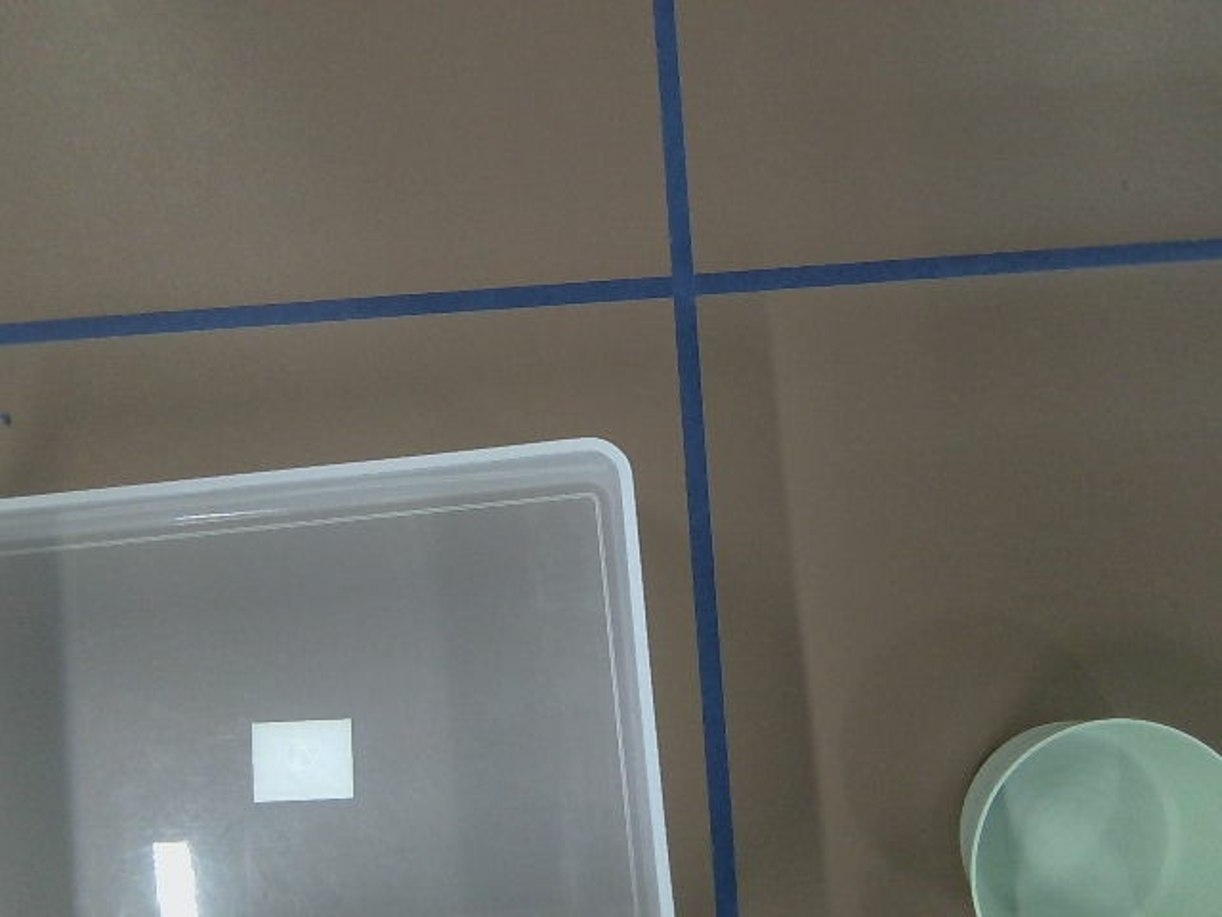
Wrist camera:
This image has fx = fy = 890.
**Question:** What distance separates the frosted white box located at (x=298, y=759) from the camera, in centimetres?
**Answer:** 40.1 cm or so.

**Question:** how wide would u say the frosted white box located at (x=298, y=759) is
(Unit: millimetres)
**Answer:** About 45 mm, judging by the image.

